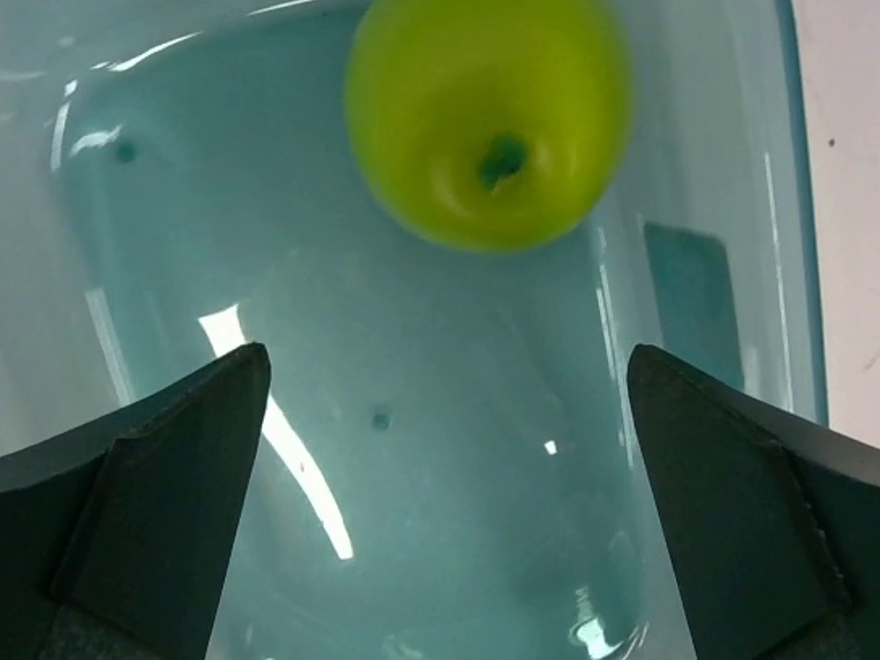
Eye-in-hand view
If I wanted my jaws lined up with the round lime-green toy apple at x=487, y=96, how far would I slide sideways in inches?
Right 0.4 inches.

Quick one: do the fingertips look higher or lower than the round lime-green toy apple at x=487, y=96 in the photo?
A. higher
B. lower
B. lower

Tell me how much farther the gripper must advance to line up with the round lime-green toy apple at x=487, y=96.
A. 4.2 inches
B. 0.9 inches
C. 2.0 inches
C. 2.0 inches

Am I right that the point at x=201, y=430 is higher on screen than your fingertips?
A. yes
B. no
B. no

